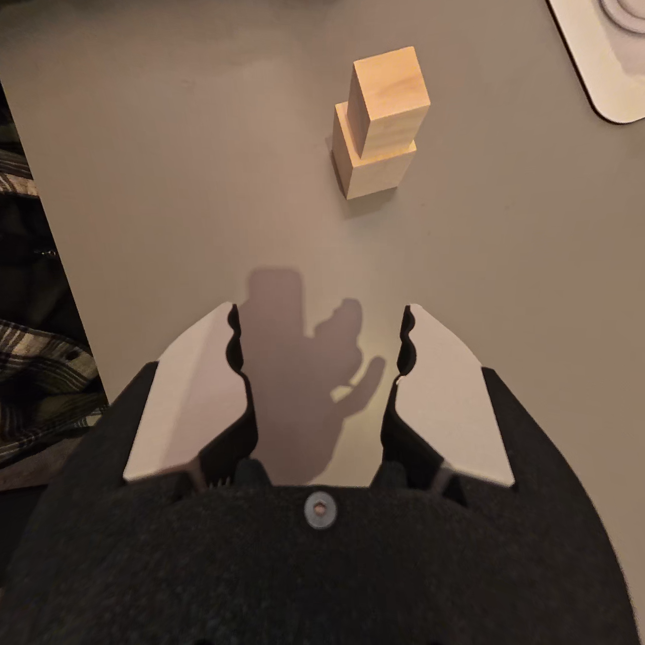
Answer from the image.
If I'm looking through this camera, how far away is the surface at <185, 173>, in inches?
10.0 inches.
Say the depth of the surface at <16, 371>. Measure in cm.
26.3 centimeters.
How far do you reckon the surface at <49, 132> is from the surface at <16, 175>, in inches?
2.4 inches.
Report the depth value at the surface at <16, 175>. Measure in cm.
27.1 centimeters.
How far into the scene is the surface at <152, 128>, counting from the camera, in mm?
255 millimeters.
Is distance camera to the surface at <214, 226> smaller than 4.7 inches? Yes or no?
No.
